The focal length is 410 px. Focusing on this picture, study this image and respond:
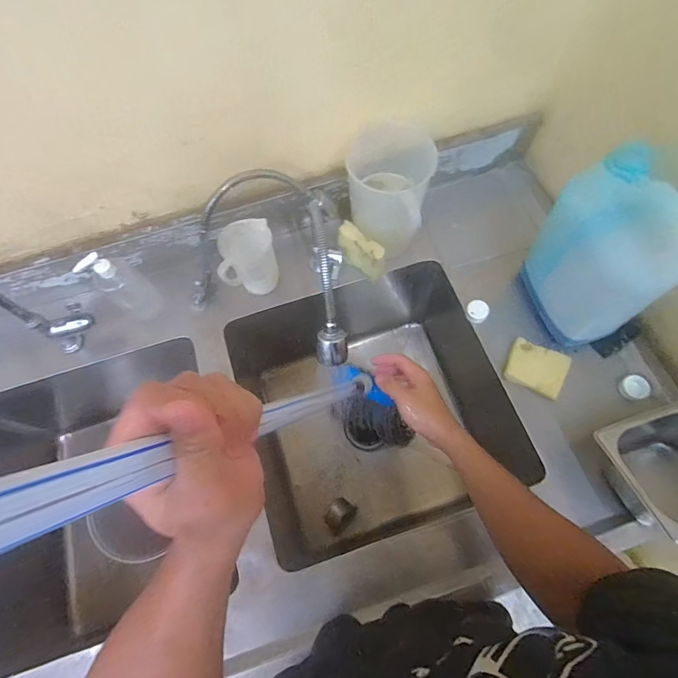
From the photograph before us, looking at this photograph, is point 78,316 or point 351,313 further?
point 351,313

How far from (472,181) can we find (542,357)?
0.409 meters

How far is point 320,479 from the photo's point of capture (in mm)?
956

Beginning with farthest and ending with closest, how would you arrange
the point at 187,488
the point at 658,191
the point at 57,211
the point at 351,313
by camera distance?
the point at 351,313
the point at 57,211
the point at 658,191
the point at 187,488

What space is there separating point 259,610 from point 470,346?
0.595 metres

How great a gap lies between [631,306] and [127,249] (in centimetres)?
84.9

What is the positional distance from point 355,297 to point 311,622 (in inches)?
28.90

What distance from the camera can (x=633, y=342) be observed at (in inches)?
28.51

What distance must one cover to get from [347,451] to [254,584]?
420mm

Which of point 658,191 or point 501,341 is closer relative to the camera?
point 658,191

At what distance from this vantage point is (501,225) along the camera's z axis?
0.838 m

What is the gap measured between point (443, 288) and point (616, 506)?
476 mm

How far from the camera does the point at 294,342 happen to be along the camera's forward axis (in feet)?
3.029

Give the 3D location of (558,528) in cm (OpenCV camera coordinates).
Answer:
(25.0, 21.5, 46.3)

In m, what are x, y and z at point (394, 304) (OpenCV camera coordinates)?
(0.143, -0.089, 1.057)

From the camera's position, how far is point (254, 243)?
75.0 cm

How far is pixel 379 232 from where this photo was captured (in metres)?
0.752

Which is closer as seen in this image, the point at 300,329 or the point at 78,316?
the point at 78,316

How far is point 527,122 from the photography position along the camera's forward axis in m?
0.808

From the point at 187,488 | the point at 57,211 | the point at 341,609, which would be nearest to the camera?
the point at 187,488

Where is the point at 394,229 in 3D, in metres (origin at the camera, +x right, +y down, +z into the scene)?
(0.097, -0.194, 0.721)

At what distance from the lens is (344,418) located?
1.008 meters

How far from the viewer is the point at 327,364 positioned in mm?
644
